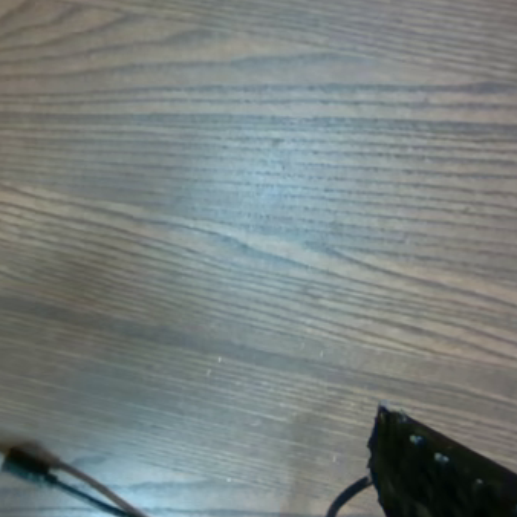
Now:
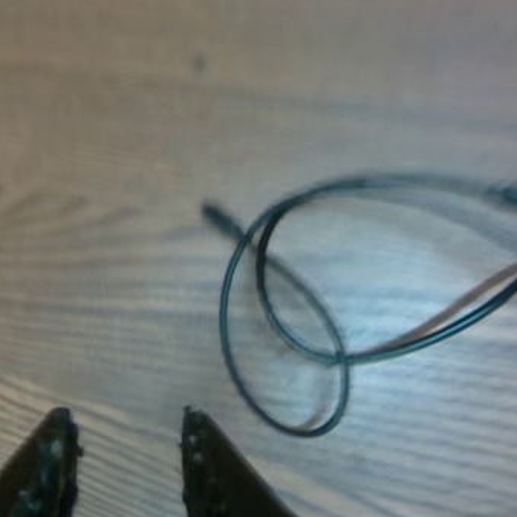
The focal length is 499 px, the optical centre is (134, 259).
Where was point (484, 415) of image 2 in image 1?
[434, 181]
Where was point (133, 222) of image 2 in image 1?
[134, 28]
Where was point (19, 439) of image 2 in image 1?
[40, 243]
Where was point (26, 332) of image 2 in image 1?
[36, 143]
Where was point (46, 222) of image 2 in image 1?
[43, 31]
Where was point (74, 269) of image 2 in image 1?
[77, 79]
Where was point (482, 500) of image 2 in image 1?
[429, 245]
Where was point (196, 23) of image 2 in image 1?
out of view
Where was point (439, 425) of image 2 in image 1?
[401, 192]
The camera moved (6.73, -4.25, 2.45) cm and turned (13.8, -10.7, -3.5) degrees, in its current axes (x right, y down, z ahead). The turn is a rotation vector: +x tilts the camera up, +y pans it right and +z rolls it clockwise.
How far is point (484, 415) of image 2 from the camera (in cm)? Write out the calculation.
Match in image 1: (434, 181)
Lens distortion: small
Without the rotation = (434, 181) rotated by (-13.8, 10.7, 3.5) degrees = (578, 324)
Disparity in x = 578 - 484 = 94 px
Pixels from centre = 578 - 134 = 444 px
Depth = (focal length · move right - pixels from centre · move ahead) / disparity = (499 · 6.73 - 444 · 2.45) / 94 = (3358.27 - 1087.8) / 94 = 2270.47 / 94 = 24.2 cm
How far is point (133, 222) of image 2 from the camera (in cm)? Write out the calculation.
Match in image 1: (134, 28)
Lens distortion: small
Without the rotation = (134, 28) rotated by (-13.8, 10.7, 3.5) degrees = (235, 162)
Disparity in x = 235 - 133 = 102 px
Pixels from centre = 235 - 134 = 101 px
Depth = (focal length · move right - pixels from centre · move ahead) / disparity = (499 · 6.73 - 101 · 2.45) / 102 = (3358.27 - 247.45) / 102 = 3110.82 / 102 = 30.5 cm
